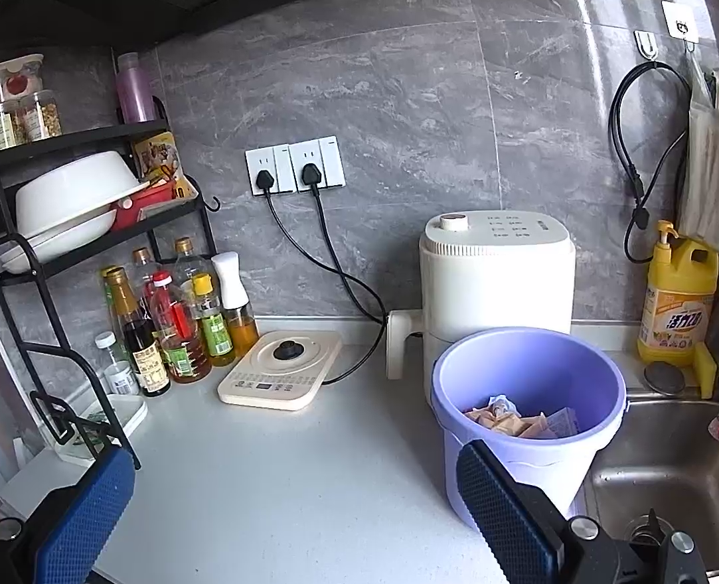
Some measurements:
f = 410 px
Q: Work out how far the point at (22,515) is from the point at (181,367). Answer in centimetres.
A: Estimated: 40.6 cm.
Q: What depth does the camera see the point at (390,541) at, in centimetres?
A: It's about 37.8 cm away.
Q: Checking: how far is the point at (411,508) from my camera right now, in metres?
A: Depth: 0.419 m.
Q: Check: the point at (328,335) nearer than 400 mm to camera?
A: no
